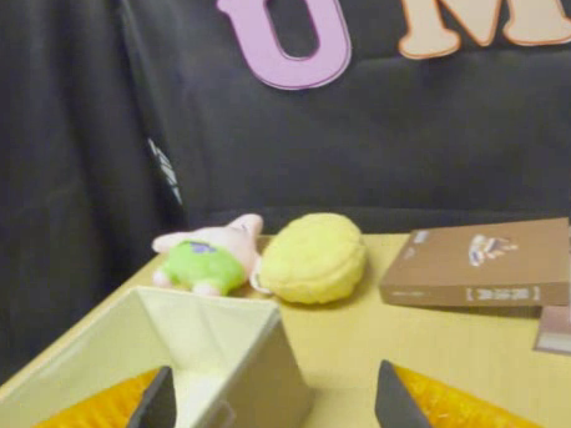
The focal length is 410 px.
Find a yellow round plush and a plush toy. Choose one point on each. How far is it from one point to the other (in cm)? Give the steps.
Yellow round plush: at (311, 268), depth ≈ 56.6 cm
Plush toy: at (211, 262), depth ≈ 64.0 cm
Difference across the image ≈ 15.2 cm
Depth difference = 64.0 − 56.6 = 7.4 cm
Total distance = √(difference across the image² + depth difference²) = √(15.2² + 7.4²) = 16.9 cm
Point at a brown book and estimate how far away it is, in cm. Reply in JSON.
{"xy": [494, 265], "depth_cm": 48.6}
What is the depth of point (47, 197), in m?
0.78
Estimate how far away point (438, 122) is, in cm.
77.9
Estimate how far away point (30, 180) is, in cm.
74.7
